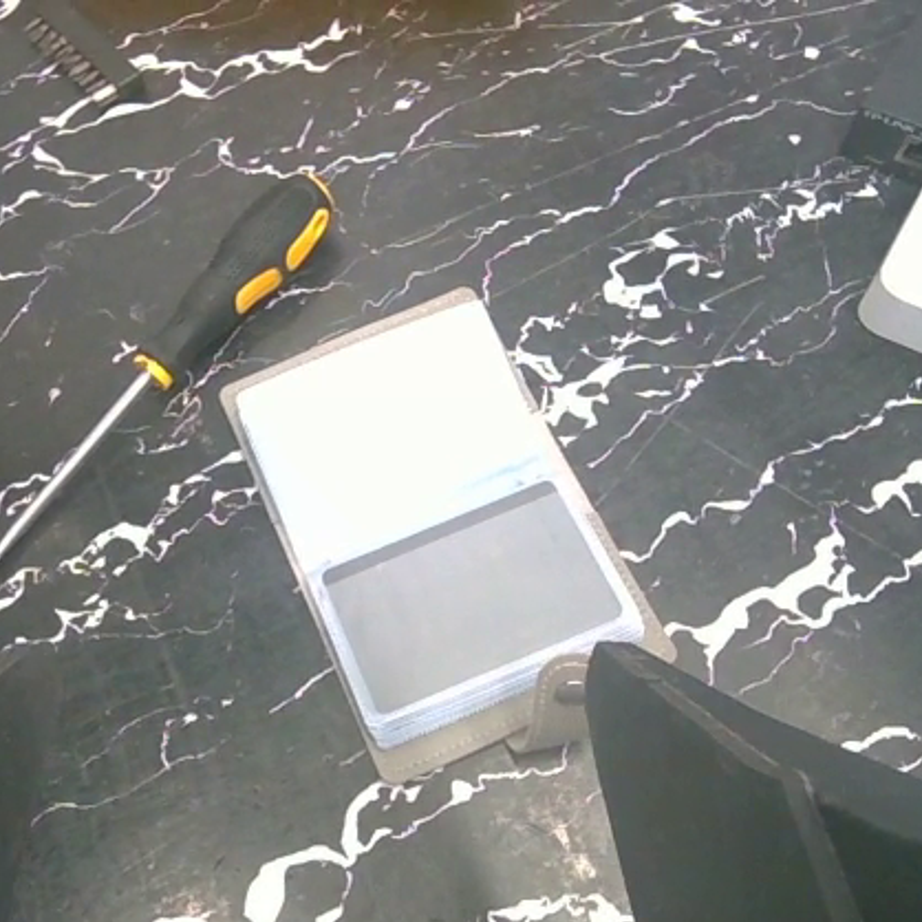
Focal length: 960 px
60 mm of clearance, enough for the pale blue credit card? no
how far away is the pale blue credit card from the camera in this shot around 337 mm
